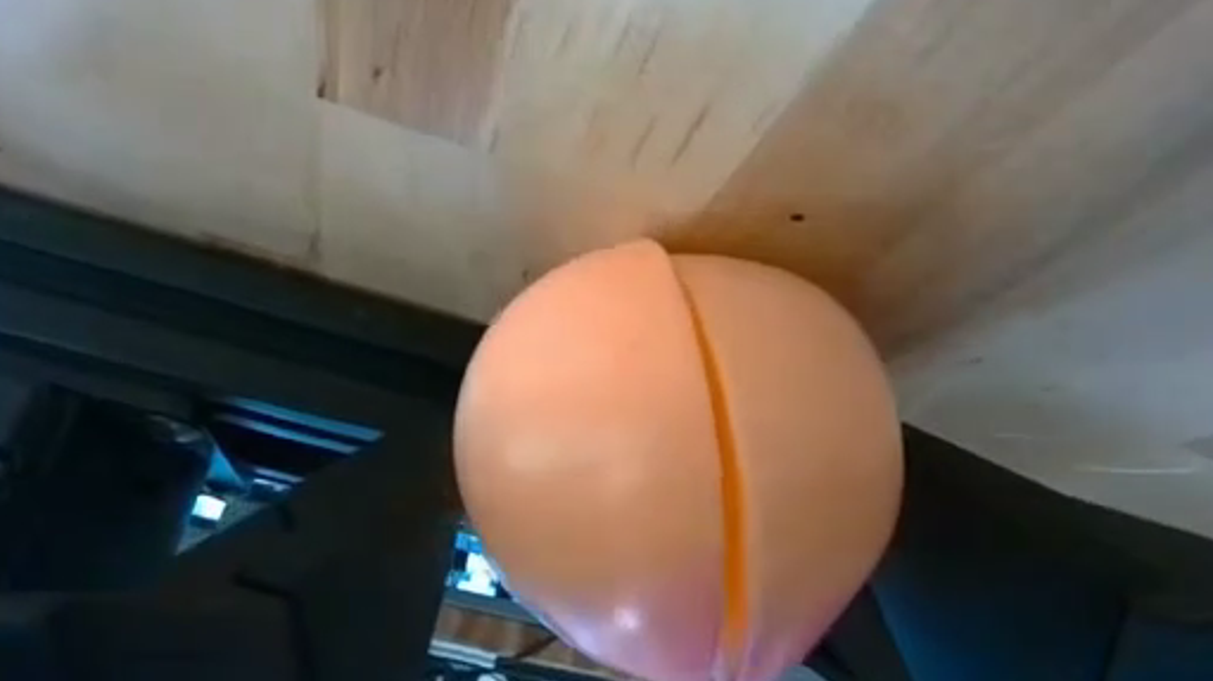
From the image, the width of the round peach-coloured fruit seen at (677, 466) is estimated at 5.0 cm.
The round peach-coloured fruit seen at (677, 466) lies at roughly 7.5 cm from the camera.
